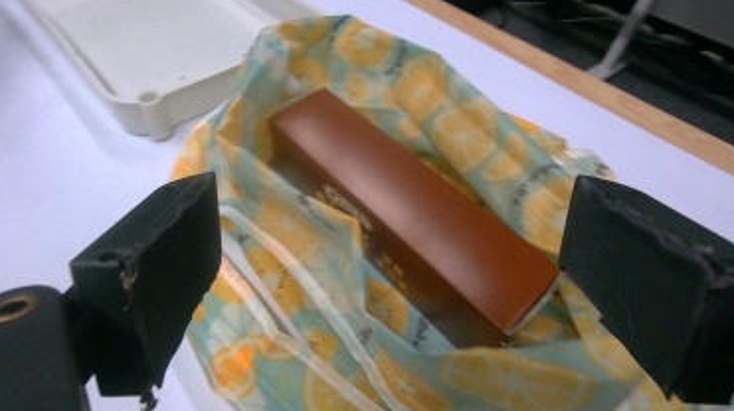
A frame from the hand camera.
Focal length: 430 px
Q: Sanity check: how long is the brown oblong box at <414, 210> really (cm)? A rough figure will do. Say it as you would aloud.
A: Eighteen centimetres
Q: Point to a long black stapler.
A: No long black stapler in this image
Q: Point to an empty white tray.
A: <135, 8>
